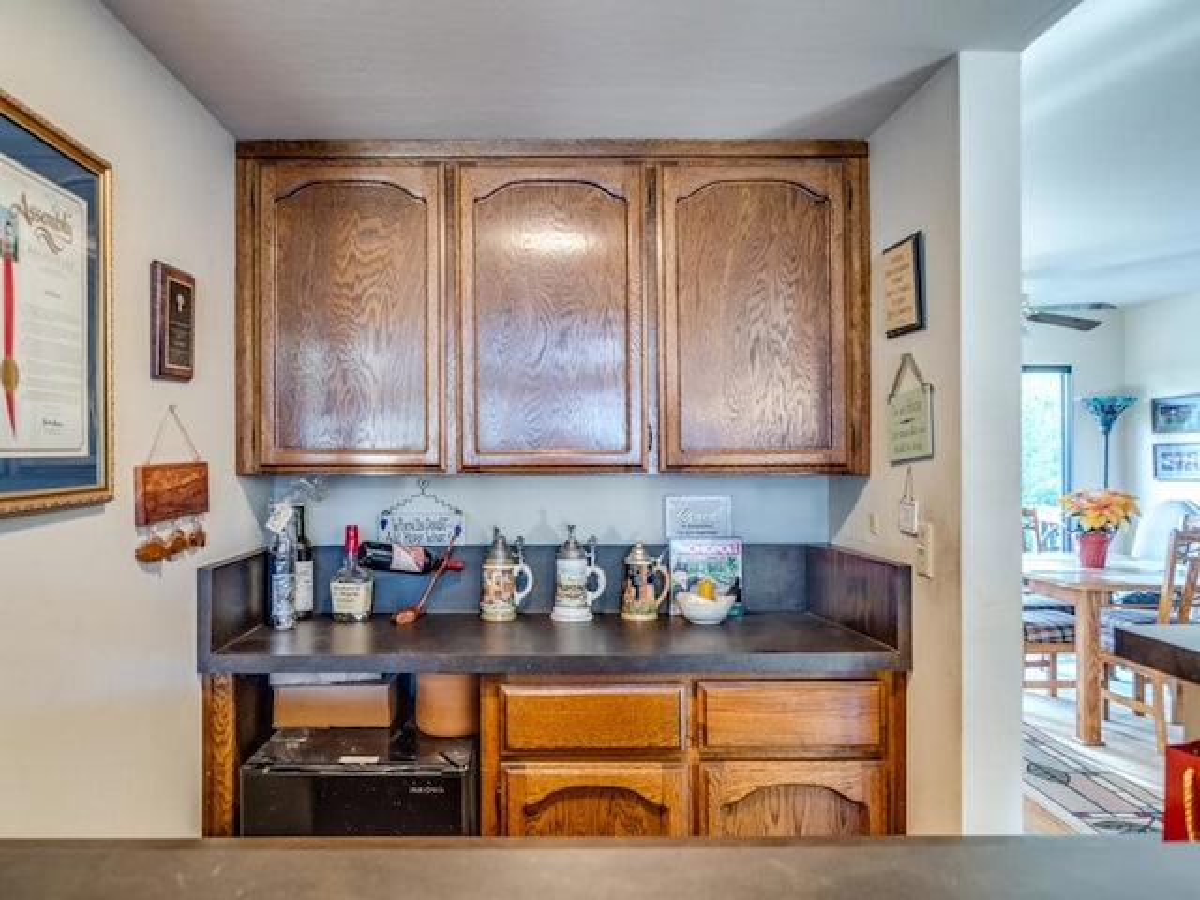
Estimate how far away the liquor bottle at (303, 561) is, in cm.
225.0
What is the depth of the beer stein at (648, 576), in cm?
225.0
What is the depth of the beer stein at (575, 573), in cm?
224.0
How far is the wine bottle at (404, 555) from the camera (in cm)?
225.8
